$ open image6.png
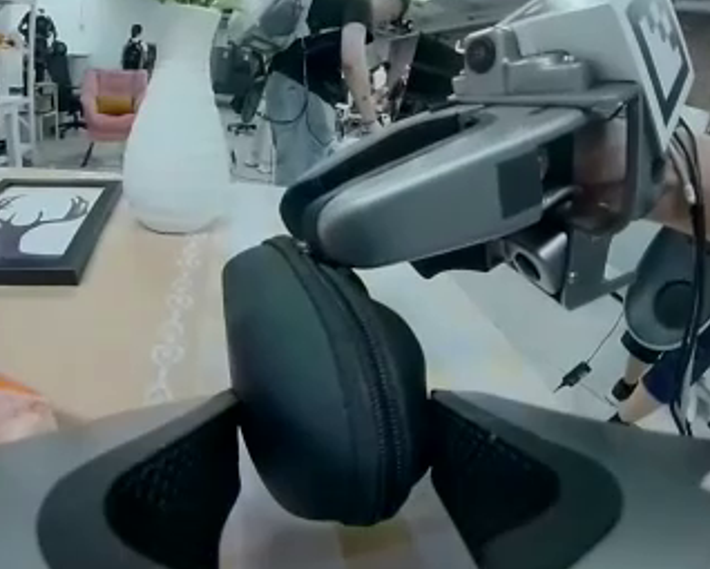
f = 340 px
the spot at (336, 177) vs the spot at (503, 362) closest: the spot at (336, 177)
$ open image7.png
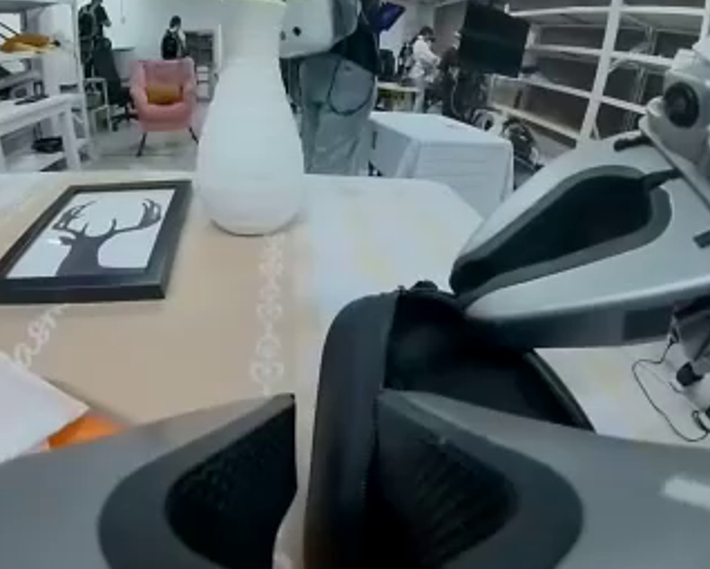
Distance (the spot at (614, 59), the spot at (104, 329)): 3.866 m
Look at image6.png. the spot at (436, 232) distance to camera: 0.103 m
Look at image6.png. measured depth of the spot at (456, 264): 0.182 m
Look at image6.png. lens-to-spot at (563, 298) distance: 0.157 m
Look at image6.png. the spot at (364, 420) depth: 0.096 m
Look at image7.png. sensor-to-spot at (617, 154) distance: 0.125 m
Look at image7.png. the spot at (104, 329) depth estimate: 0.194 m
